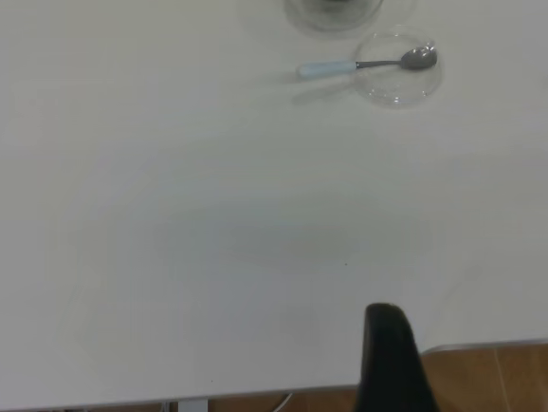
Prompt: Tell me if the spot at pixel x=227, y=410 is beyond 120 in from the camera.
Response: No.

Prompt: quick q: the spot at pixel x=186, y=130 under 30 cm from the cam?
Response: No.

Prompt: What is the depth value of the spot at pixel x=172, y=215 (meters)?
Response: 0.519 m.

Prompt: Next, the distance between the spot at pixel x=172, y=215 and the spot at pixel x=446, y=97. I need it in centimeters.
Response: 28.2 cm.

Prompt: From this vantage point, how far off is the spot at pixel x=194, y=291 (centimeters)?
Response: 48.8 cm.

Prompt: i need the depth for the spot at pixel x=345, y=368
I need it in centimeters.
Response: 45.6 cm.

